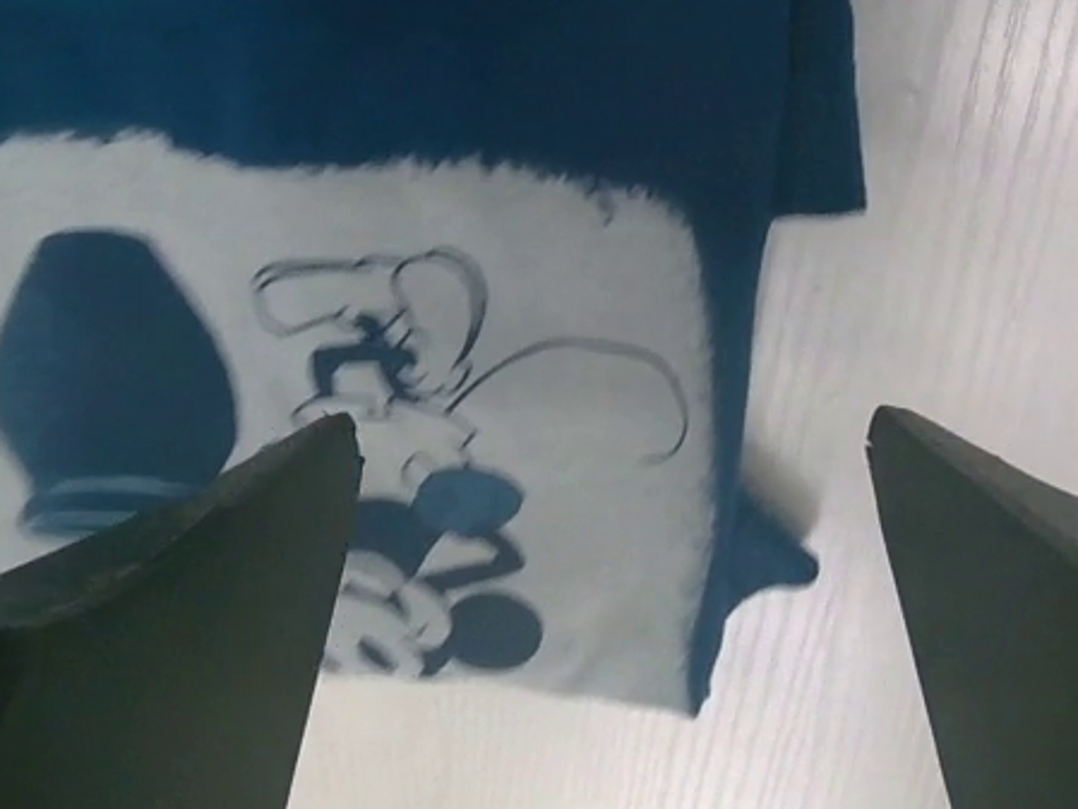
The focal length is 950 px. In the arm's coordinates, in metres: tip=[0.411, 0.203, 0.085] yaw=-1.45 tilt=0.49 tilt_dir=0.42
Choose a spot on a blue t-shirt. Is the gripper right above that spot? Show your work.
Blue t-shirt: at (390, 82)
Spot straight below the gripper: (659, 288)
Gap right in the picture ≈ -0.056 m
Gap up in the picture ≈ 0.043 m
Picture right, in the arm's axes = (cos(yaw), sin(yaw)) = (cos(-1.45), sin(-1.45)) = (0.121, -0.993)
Picture up, in the arm's axes = (-sin(yaw), cos(yaw)) = (0.993, 0.121)
Move = gap right · picture right + gap up · picture up = -0.056 · (0.121, -0.993) + 0.043 · (0.993, 0.121) = (0.036, 0.061) m
Goal = tip + move = (0.411, 0.203) + (0.036, 0.061) = (0.447, 0.264) m
Distance to move = √(0.036² + 0.061²) = 0.071 m
Lined up (within 0.02 m)? 0.071 ≥ 0.02, so no
